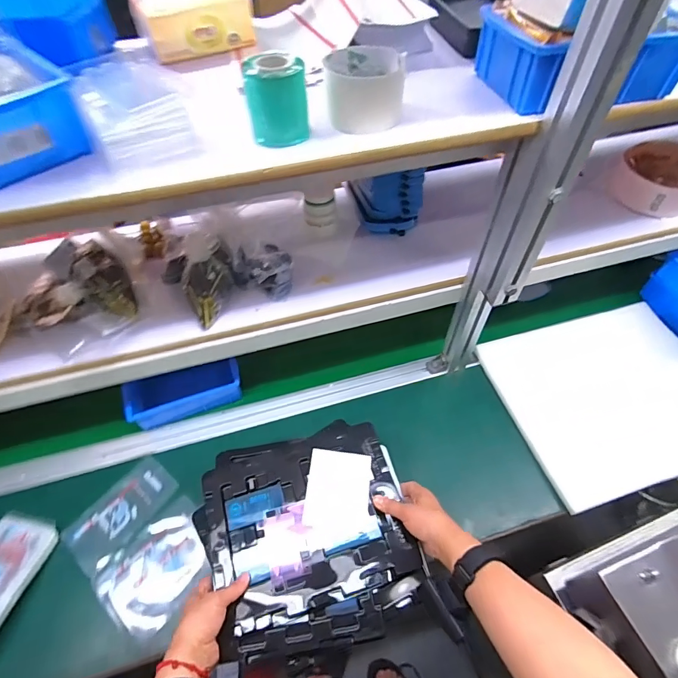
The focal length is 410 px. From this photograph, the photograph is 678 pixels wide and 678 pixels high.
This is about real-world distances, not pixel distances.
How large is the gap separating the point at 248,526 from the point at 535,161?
59.2cm

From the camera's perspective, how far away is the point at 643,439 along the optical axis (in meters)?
0.93

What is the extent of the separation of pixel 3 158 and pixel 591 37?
0.50 metres

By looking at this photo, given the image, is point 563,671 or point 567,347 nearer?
point 563,671

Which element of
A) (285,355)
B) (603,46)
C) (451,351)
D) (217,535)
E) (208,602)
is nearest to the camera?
(603,46)

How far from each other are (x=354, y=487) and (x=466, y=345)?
332 millimetres

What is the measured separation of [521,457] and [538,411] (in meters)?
0.41

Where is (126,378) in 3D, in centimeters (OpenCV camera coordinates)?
(-36.2, 6.7, 69.0)

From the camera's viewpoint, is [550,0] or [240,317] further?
[240,317]

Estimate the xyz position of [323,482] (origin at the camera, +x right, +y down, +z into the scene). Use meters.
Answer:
(-0.023, 0.217, 0.610)

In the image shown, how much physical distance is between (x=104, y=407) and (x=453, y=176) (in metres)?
0.83

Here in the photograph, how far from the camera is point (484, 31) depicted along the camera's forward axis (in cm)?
44.8

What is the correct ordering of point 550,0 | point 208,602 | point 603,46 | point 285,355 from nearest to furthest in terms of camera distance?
point 603,46, point 550,0, point 208,602, point 285,355

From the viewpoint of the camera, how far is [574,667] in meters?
0.36

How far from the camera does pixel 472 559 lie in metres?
0.48

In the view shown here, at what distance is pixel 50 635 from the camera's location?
0.57 meters

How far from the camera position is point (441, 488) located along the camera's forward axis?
0.73 metres

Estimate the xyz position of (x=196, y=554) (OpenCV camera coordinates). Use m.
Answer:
(-0.220, 0.334, 0.626)

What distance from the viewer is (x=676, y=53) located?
40.4 centimetres

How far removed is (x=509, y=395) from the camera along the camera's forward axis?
110.5 cm

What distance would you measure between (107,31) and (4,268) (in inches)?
13.68

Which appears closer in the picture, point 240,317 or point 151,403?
point 240,317

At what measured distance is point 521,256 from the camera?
525 mm
